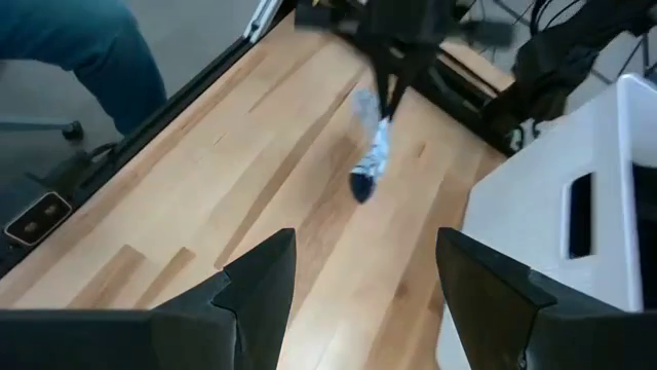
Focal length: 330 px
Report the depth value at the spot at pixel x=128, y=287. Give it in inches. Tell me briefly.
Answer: 12.0 inches or so.
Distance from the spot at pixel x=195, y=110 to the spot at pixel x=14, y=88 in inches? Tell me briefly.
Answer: About 47.9 inches, straight-line.
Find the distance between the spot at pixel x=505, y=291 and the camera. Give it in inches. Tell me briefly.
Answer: Close to 2.7 inches.
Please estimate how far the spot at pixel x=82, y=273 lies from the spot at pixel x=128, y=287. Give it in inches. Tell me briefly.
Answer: About 1.6 inches, straight-line.
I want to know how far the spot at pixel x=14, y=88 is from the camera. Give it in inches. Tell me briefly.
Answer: Roughly 44.7 inches.
